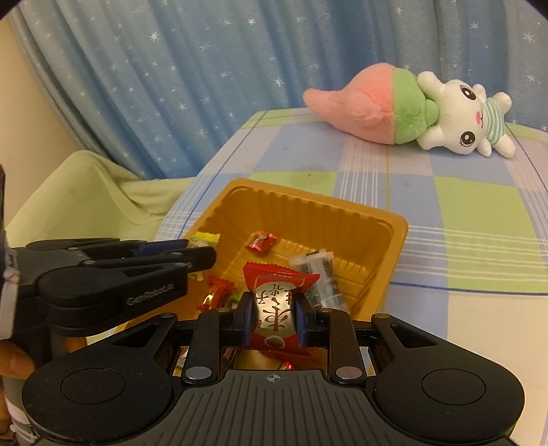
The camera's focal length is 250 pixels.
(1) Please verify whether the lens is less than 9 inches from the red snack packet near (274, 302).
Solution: Yes.
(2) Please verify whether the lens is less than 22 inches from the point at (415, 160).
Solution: Yes.
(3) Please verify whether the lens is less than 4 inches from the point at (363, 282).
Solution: No.
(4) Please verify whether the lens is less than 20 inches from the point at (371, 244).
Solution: Yes.
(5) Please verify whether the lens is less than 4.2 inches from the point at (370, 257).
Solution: No.
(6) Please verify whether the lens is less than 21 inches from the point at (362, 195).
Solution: Yes.
